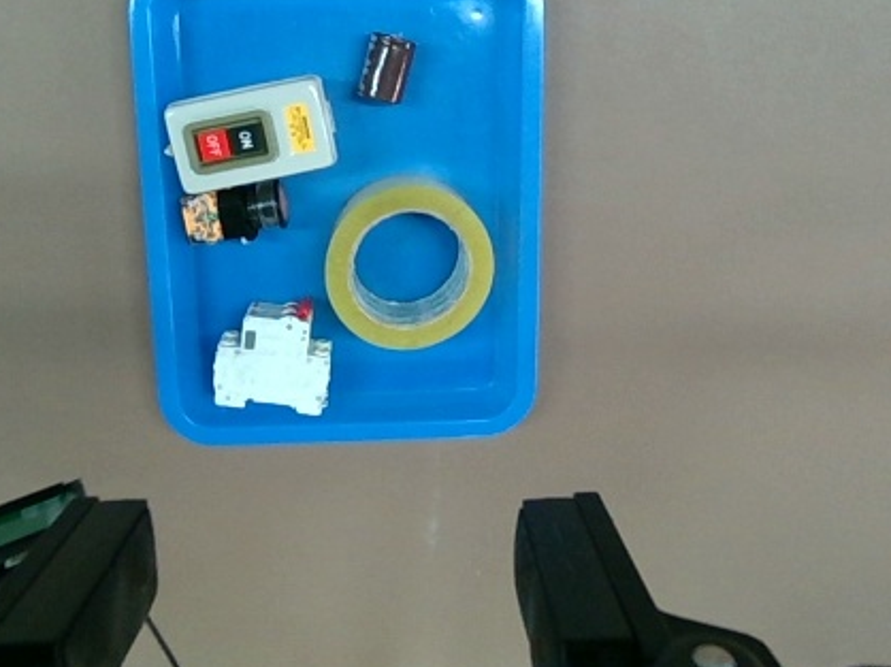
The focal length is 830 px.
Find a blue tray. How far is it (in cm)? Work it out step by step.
Pixel: (222, 22)
Opposite edges: (143, 200), (539, 192)
Apparent size = sqrt((539 - 143)^2 + (200 - 192)^2) = 396 px
True size ≈ 26.3 cm
Depth = focal length * true size / apparent size = 830 * 26.3 / 396 = 55.1 cm
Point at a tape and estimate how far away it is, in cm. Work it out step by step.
Pixel: (416, 324)
Opposite edges: (410, 180), (410, 348)
Apparent size = 348 - 180 = 168 px
True size ≈ 11.4 cm
Depth = focal length * true size / apparent size = 830 * 11.4 / 168 = 56.3 cm
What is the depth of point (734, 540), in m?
0.65
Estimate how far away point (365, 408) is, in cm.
59.6
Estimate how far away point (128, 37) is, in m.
0.55
